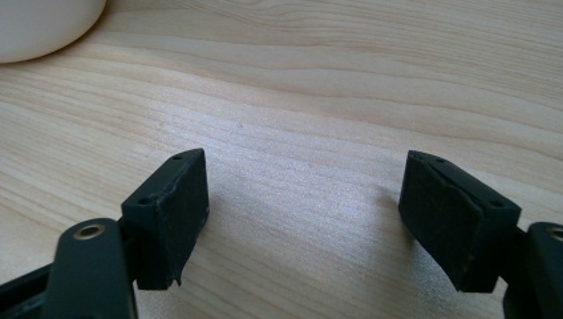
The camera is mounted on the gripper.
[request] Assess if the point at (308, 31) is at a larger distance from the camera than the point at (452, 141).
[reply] Yes
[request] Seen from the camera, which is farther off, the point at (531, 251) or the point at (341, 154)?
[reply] It's the point at (341, 154).
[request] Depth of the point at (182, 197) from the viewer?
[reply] 7.3 cm.
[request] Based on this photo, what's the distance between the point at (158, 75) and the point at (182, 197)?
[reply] ~8.7 cm
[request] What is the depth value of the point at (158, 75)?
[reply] 13.6 cm.
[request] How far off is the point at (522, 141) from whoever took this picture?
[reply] Its depth is about 12.1 cm.
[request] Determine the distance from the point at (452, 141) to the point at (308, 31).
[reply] approx 8.8 cm
